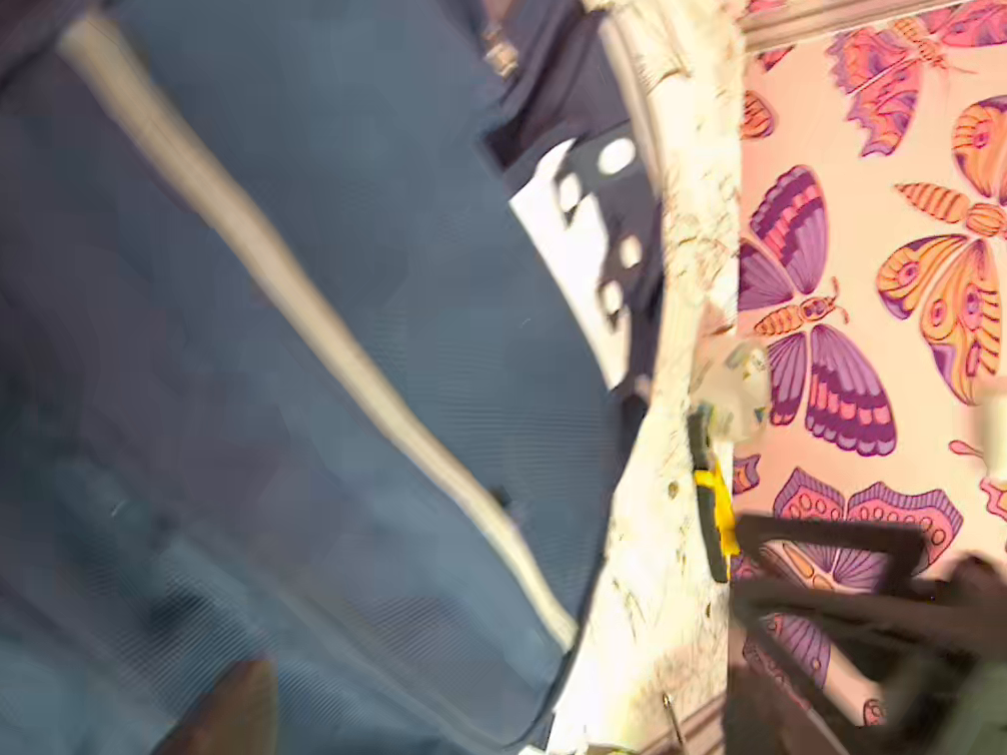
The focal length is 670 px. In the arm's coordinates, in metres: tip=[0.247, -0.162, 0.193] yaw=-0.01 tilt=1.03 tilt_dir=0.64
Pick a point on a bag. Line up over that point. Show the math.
Bag: pixel (124, 213)
Spot straight below the gripper: (187, 599)
Error right in the picture ≈ -0.015 m
Error up in the picture ≈ 0.074 m
Picture right, in the arm's axes = (cos(yaw), sin(yaw)) = (cos(-0.01), sin(-0.01)) = (1.000, -0.010)
Picture up, in the arm's axes = (-sin(yaw), cos(yaw)) = (0.010, 1.000)
Move = error right × picture right + error up × picture up = -0.015 × (1.000, -0.010) + 0.074 × (0.010, 1.000) = (-0.014, 0.074) m
Target = tip + move = (0.247, -0.162) + (-0.014, 0.074) = (0.233, -0.088) m
Distance to move = √((-0.014)² + 0.074²) = 0.075 m
Already lined up (within 0.02 m)? 0.075 ≥ 0.02, so no
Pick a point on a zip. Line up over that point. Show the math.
Zip: pixel (97, 50)
Spot straight below the gripper: (187, 599)
Error right in the picture ≈ -0.020 m
Error up in the picture ≈ 0.104 m
Picture right, in the arm's axes = (cos(yaw), sin(yaw)) = (cos(-0.01), sin(-0.01)) = (1.000, -0.010)
Picture up, in the arm's axes = (-sin(yaw), cos(yaw)) = (0.010, 1.000)
Move = error right × picture right + error up × picture up = -0.020 × (1.000, -0.010) + 0.104 × (0.010, 1.000) = (-0.019, 0.104) m
Target = tip + move = (0.247, -0.162) + (-0.019, 0.104) = (0.228, -0.058) m
Distance to move = √((-0.019)² + 0.104²) = 0.106 m
Already lined up (within 0.02 m)? 0.106 ≥ 0.02, so no
